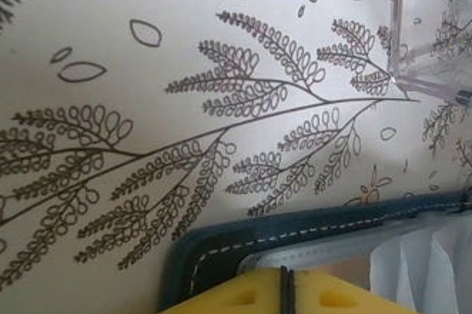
You point straight at the card holder located at (243,243) after moving 0.7 centimeters to the left and 0.8 centimeters up.
